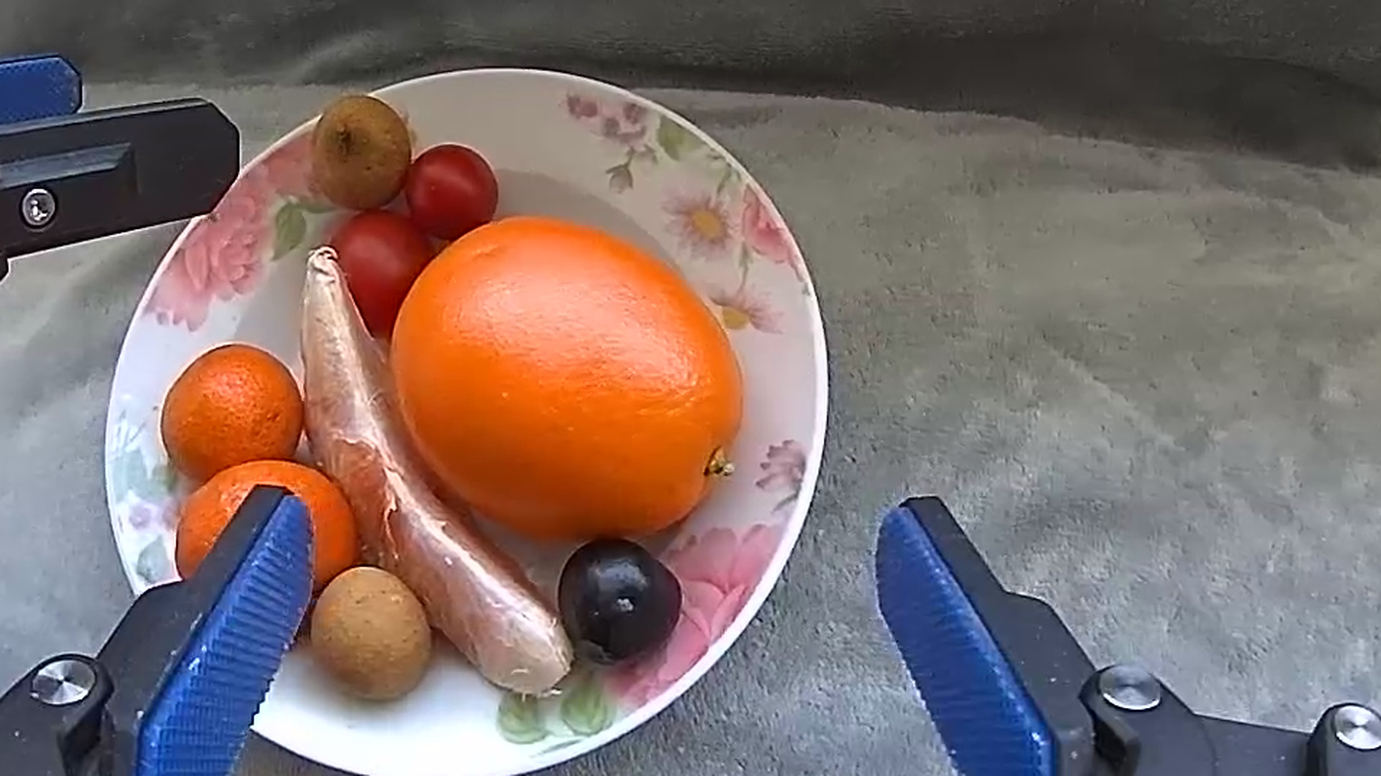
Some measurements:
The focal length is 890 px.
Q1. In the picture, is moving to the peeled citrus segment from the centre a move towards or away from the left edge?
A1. Towards.

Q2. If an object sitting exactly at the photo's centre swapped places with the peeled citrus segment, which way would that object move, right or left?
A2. Left.

